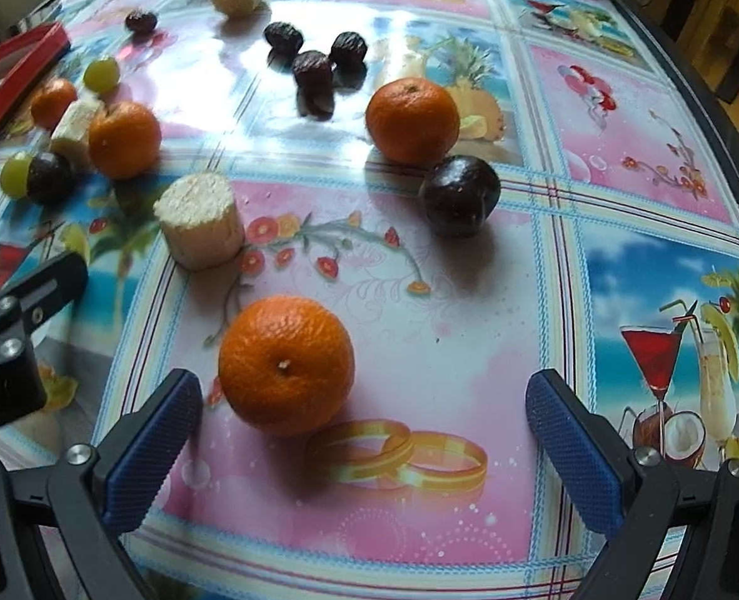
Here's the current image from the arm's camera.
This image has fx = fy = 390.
Estimate, in the real 3D scene, the distance from the spot at (576,499) to the spot at (104,235). No need to be exact. -> 19 cm
Which sits in front relative to the camera, the spot at (156,92) or the spot at (388,88)? -> the spot at (388,88)
Figure out the depth difference between the spot at (104,235) and the closer spot at (576,499)
No need to be exact. -> 6 cm
How far is the spot at (679,349) from where the picture was taken? No need to be exact. -> 12 cm
please estimate depth for the spot at (422,105)
No need to be exact. -> 12 cm
